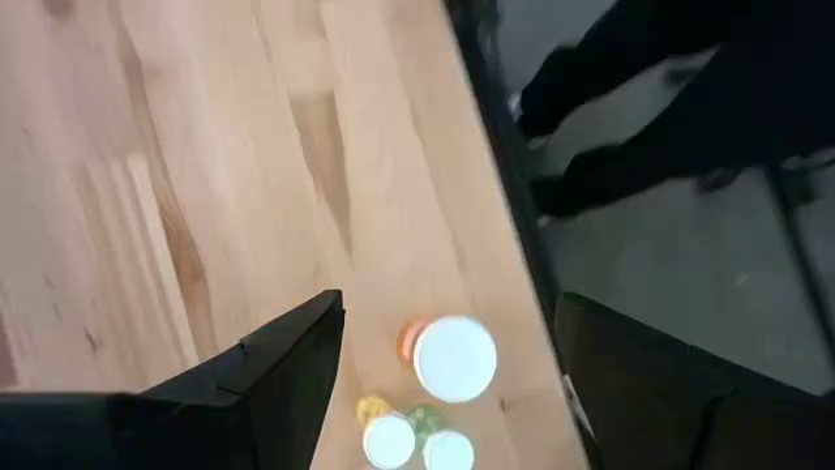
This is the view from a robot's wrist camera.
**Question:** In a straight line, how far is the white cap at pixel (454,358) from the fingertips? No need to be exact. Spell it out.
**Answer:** Five inches

